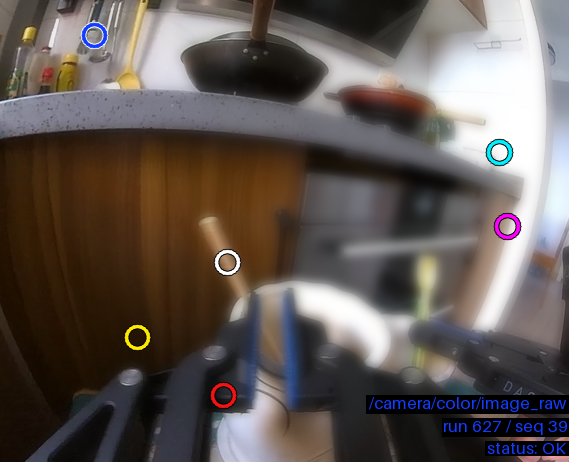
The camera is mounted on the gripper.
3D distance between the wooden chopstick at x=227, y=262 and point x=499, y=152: 1.246 m
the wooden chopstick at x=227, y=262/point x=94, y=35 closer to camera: The wooden chopstick at x=227, y=262
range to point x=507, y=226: 0.845 m
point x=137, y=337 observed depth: 0.337 m
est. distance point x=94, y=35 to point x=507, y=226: 1.596 m
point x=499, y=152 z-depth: 0.867 m
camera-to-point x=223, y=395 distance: 0.065 m
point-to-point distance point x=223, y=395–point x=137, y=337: 0.353 m
